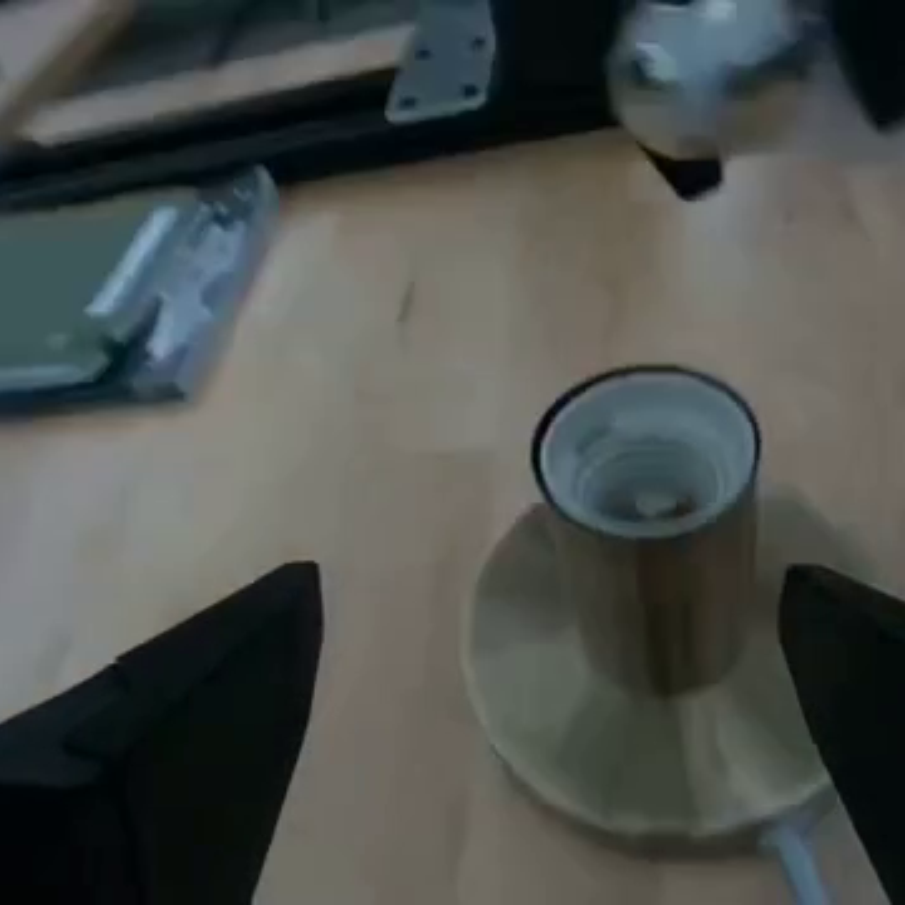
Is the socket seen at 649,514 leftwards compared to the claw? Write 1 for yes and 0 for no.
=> 0
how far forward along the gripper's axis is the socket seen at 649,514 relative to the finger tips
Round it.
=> Approx. 4 centimetres.
